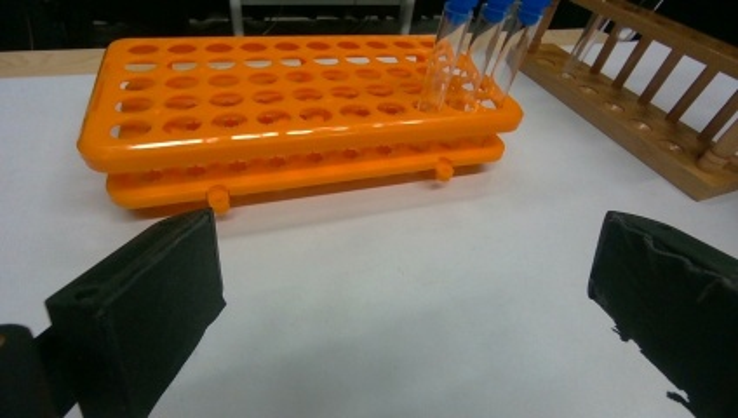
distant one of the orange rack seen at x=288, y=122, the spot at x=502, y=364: The orange rack seen at x=288, y=122
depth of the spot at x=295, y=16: 203.1 cm
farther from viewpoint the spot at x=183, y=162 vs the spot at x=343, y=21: The spot at x=343, y=21
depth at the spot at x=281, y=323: 17.1 cm
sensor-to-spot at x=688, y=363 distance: 6.4 cm
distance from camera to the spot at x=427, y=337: 17.4 cm
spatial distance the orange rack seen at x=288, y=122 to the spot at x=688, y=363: 18.7 cm
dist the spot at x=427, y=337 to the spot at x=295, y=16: 220.1 cm
